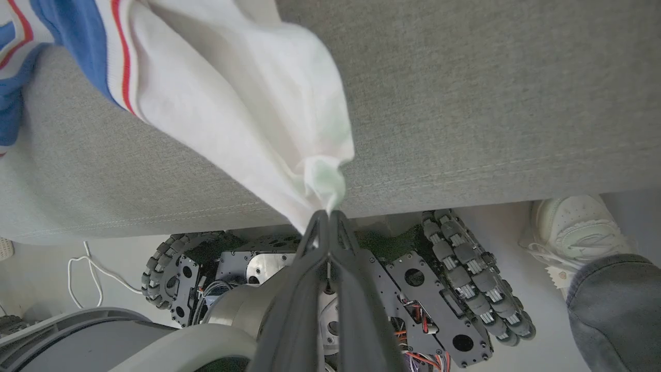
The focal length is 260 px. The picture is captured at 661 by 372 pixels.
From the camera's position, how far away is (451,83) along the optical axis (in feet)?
0.396

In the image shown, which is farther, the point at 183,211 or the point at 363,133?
the point at 183,211

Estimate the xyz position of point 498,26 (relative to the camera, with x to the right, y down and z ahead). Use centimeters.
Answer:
(7.3, -7.8, 10.7)

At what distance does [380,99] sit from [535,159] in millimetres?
84

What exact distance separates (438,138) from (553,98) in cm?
5.3

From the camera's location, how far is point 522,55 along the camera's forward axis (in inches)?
4.26

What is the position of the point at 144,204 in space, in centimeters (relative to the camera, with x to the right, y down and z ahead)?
(-16.1, -0.1, 21.8)

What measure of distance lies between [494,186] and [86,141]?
0.301 meters

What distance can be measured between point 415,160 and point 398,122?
0.024 m

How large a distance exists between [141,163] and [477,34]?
0.235 meters

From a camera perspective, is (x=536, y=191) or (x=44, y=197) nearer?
(x=536, y=191)

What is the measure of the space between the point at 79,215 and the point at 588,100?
1.316 feet

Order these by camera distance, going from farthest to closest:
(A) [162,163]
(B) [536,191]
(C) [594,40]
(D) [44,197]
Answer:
1. (D) [44,197]
2. (A) [162,163]
3. (B) [536,191]
4. (C) [594,40]

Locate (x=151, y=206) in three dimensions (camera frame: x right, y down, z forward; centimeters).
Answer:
(-15.4, 0.1, 21.7)

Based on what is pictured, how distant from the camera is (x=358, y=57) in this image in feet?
0.420

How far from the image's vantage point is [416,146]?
0.456 ft

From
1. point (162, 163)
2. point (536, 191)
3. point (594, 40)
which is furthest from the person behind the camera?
point (162, 163)

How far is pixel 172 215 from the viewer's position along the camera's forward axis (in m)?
0.215

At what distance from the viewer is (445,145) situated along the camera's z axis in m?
0.135

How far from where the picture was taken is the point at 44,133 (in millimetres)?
216

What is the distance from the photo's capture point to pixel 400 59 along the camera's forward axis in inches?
4.83

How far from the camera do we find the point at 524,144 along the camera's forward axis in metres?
0.125

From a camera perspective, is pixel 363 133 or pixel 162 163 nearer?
pixel 363 133
